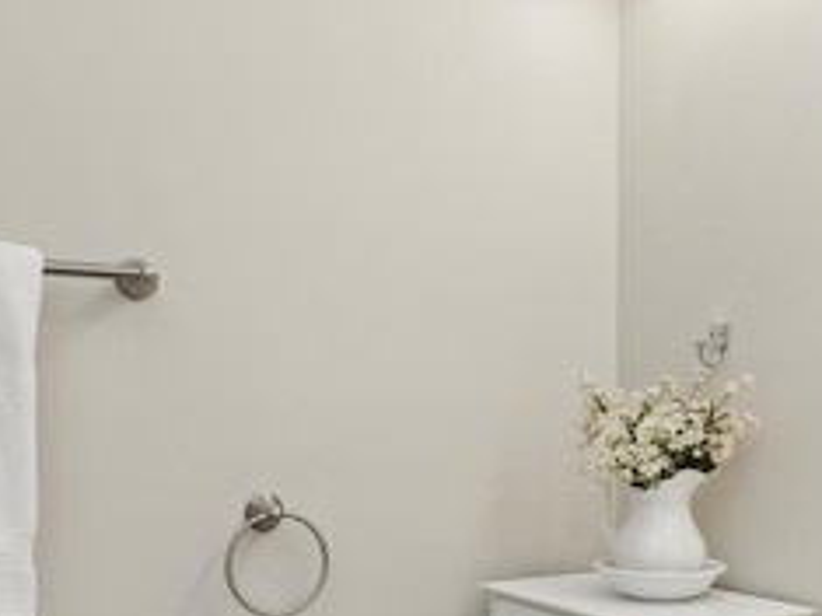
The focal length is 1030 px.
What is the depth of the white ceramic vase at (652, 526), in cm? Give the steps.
Endpoints: (607, 550), (709, 550)
True span ≈ 15.7 cm
Span in pixels = 709 - 607 = 102 px
Distance = focal length × true span / span in pixels = 1030 × 15.7 / 102 = 158.5 cm
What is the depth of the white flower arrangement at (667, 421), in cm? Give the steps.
Endpoints: (581, 440), (755, 417)
True span ≈ 27.0 cm
Span in pixels = √((755 - 581)² + (440 - 417)²) = 176 px
Distance = focal length × true span / span in pixels = 1030 × 27.0 / 176 = 158.0 cm
